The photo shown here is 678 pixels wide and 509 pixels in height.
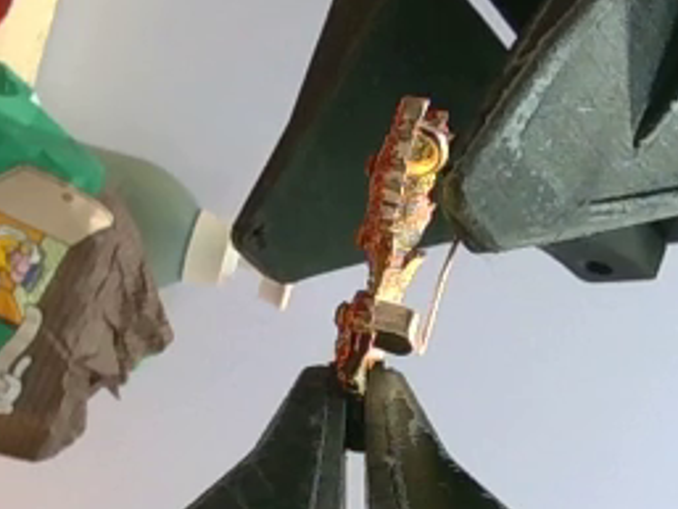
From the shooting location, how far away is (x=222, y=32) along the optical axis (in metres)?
0.717

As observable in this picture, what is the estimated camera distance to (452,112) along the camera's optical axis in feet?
0.672

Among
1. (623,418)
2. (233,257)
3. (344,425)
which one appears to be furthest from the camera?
(623,418)

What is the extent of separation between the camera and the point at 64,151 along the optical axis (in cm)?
53.5

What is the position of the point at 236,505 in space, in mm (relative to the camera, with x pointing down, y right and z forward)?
(22, -9, 92)

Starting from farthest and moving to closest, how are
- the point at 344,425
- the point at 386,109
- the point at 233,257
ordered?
the point at 233,257 → the point at 386,109 → the point at 344,425

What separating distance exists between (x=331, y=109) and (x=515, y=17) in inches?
2.35

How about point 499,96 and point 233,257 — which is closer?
point 499,96

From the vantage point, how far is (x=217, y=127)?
28.31 inches

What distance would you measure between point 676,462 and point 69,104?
0.483 m

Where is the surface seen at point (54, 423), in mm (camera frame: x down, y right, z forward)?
(82, -138, 505)

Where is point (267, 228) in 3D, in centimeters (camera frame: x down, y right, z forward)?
(-0.4, -1.2, 17.6)

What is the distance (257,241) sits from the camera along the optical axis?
0.581ft

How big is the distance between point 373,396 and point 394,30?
90 millimetres

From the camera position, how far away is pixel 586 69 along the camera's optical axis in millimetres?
147

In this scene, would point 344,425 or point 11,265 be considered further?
point 11,265

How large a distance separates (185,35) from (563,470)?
39.5cm

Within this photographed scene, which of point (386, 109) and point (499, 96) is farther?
point (386, 109)

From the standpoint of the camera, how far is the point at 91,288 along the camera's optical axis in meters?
0.505

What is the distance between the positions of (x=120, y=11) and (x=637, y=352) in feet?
1.389

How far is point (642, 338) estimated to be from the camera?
70.2 centimetres

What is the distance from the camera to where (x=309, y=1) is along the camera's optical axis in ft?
2.352

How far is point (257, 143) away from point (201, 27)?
0.289 feet
